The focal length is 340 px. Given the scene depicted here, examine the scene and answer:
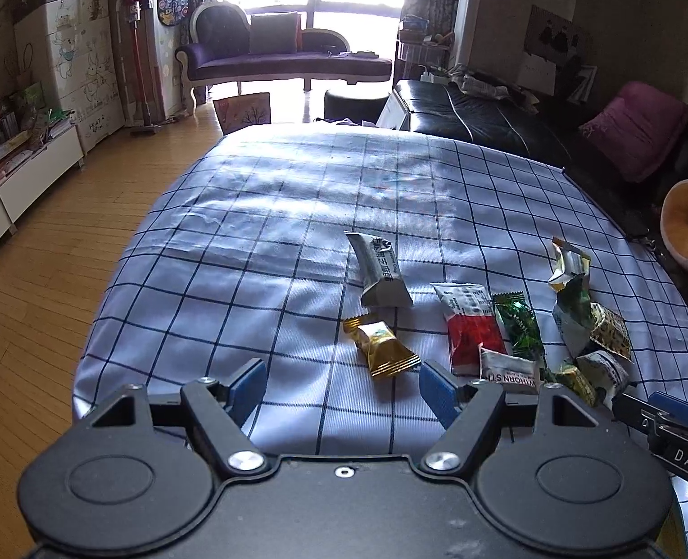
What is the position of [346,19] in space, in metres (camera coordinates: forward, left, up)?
(2.260, -0.014, 2.227)

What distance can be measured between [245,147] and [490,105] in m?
1.583

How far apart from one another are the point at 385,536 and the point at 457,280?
0.255 m

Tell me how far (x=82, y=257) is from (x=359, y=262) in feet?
4.670

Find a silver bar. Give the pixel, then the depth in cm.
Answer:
(377,270), 25.0 cm

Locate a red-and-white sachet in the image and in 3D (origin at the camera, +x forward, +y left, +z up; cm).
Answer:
(468, 325), at (22.8, -8.8, -3.3)

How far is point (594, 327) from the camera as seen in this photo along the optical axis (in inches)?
8.76

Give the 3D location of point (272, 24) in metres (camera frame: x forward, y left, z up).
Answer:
(2.107, 0.586, 2.054)

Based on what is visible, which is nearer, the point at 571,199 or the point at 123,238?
the point at 571,199

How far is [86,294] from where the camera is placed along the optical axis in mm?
989

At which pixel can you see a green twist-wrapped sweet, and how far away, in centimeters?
[518, 329], 23.3 centimeters

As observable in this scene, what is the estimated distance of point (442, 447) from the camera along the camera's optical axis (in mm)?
63

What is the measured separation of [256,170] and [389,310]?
0.770 ft

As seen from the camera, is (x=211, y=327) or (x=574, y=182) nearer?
(x=211, y=327)

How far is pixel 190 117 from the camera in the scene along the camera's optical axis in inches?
87.20

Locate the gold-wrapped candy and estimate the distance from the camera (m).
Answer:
(380,343), 0.212 m

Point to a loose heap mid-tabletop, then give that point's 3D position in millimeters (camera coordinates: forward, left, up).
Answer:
(230, 275), at (264, 92, 3)

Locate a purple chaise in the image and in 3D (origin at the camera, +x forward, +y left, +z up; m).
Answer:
(288, 59), at (2.078, 0.410, 1.616)

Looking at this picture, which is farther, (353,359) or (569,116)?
(569,116)

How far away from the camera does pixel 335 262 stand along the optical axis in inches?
11.10

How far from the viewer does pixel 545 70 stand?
5.383 ft

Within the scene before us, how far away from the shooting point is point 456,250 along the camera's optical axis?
302 millimetres

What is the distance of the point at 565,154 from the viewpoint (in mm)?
1178
